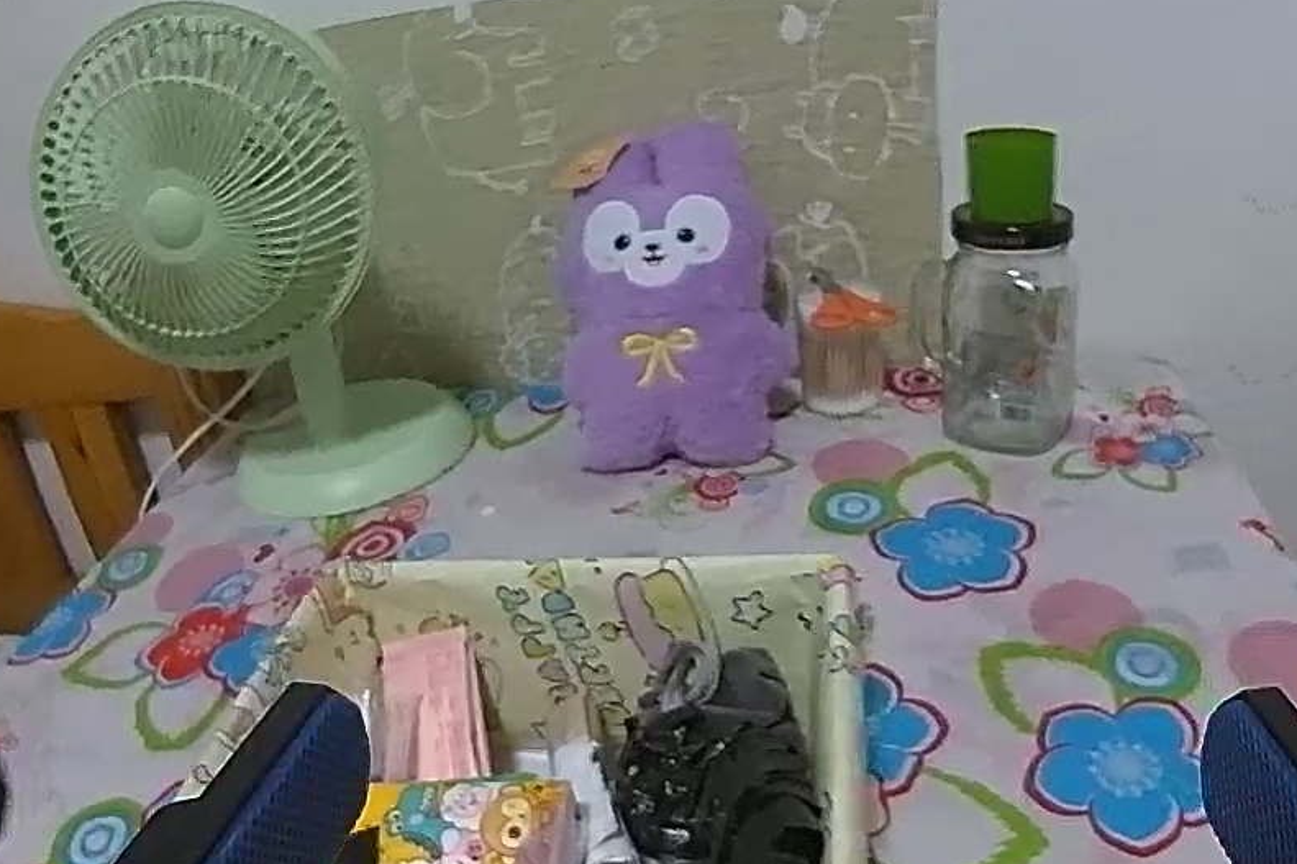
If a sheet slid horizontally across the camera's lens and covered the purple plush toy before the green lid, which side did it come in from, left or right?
left

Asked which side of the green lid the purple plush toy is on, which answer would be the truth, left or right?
left

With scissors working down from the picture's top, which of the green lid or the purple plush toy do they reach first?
the green lid

